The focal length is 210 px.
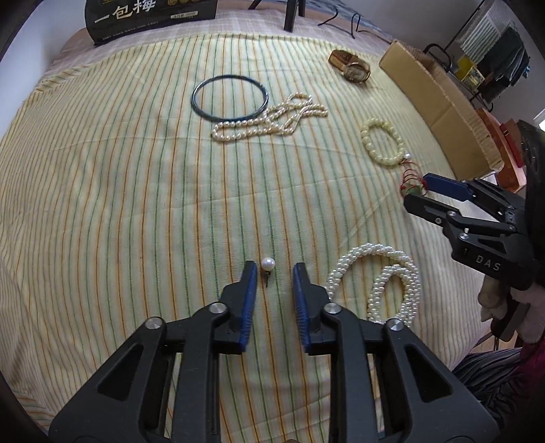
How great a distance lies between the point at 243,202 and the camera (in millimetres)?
135

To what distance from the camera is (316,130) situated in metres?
0.168

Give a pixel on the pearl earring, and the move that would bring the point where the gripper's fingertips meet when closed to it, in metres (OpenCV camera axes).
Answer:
[267,264], offset (-0.003, -0.005, -0.007)

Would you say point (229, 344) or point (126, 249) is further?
point (126, 249)

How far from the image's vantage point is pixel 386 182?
6.63 inches

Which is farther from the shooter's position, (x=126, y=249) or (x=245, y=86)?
(x=245, y=86)

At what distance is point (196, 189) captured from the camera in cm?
13.0

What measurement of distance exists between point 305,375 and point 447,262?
0.589 ft

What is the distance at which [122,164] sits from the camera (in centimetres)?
12.2

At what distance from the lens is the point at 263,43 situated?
0.689 ft

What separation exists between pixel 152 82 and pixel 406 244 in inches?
11.17

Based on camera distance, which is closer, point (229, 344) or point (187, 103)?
point (229, 344)

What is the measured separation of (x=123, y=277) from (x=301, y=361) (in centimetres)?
12.5

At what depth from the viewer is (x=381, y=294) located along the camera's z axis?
0.441ft

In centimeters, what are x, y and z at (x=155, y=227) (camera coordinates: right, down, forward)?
(-7.4, 0.8, 11.7)

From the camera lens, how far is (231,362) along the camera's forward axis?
10.2cm

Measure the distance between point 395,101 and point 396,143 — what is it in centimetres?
9.2

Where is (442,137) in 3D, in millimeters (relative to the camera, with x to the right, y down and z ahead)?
(240, -110, 211)
